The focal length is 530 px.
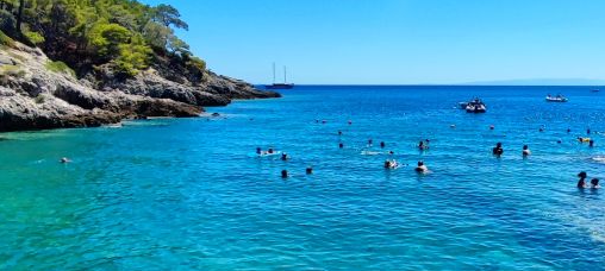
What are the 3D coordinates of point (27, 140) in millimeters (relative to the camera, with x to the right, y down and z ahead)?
(-20942, 633, 46391)

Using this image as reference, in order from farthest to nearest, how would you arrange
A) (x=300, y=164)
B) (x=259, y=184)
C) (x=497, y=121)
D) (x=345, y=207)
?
(x=497, y=121) → (x=300, y=164) → (x=259, y=184) → (x=345, y=207)

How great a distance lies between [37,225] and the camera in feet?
69.5

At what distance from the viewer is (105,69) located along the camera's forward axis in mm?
82028

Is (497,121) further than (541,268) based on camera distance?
Yes

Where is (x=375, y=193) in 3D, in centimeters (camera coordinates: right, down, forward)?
(374, 291, 2649)

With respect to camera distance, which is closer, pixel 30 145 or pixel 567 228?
pixel 567 228

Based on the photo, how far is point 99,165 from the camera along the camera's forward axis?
1400 inches

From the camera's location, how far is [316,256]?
16749 millimetres

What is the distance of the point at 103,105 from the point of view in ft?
219

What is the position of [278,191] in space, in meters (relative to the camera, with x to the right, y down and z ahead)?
(-1.10, 2.89, 27.36)

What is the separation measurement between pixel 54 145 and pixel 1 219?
2318 cm

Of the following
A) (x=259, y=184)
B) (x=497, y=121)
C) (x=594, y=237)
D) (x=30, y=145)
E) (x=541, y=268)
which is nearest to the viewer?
(x=541, y=268)

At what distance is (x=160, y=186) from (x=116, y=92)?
4916 cm

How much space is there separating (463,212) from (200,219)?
10854mm

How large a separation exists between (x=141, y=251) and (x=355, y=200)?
10382 mm

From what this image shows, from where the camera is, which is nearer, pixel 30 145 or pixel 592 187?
pixel 592 187

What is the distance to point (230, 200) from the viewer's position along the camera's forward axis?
83.9 ft

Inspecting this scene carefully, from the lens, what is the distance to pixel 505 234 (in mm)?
18358

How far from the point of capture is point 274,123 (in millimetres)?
72310

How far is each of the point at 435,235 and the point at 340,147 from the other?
88.6ft

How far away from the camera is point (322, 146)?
46924 mm

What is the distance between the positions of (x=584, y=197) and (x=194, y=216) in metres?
17.8
